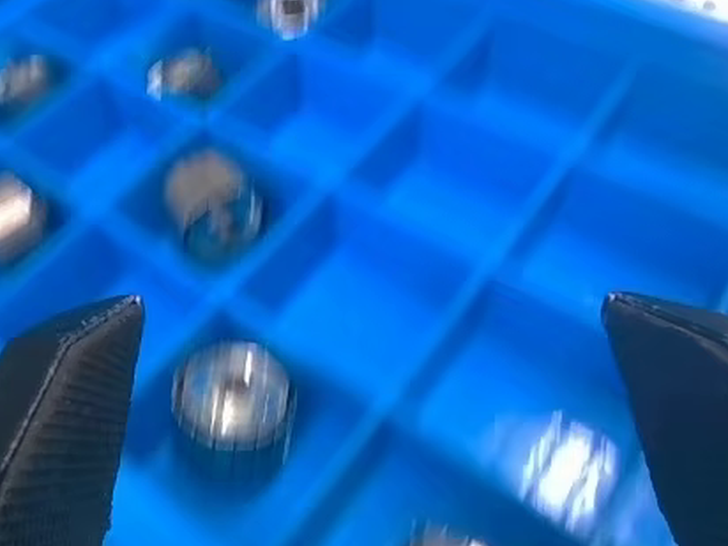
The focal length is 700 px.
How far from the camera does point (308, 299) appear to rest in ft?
0.723

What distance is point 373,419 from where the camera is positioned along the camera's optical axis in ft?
0.559

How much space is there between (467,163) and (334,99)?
57 millimetres

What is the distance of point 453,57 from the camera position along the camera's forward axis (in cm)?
25.0

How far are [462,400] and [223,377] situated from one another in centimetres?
6.8

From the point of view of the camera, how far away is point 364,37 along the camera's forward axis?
28.5 centimetres

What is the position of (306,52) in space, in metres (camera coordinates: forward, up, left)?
(0.257, 0.083, 0.022)

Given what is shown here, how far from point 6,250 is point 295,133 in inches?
4.41

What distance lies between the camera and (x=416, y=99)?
23.8cm

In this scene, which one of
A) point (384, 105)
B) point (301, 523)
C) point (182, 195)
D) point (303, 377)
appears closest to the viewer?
point (301, 523)

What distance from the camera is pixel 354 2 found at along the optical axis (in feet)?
0.908

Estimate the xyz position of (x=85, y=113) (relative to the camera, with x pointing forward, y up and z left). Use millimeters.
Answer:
(251, 60, 105)

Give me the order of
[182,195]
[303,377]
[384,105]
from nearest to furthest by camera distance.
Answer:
1. [303,377]
2. [182,195]
3. [384,105]

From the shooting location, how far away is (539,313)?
19.7cm

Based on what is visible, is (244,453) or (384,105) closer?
(244,453)

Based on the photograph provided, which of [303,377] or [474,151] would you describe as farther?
[474,151]

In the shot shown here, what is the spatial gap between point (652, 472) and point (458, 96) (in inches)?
7.47

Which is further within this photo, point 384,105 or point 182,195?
point 384,105

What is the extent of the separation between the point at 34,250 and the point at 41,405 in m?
0.171

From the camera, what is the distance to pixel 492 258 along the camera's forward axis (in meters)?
0.199

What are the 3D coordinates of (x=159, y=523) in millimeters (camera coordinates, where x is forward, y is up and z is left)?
(131, -48, 39)

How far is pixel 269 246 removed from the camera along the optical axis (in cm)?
20.3

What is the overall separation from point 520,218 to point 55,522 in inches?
6.40
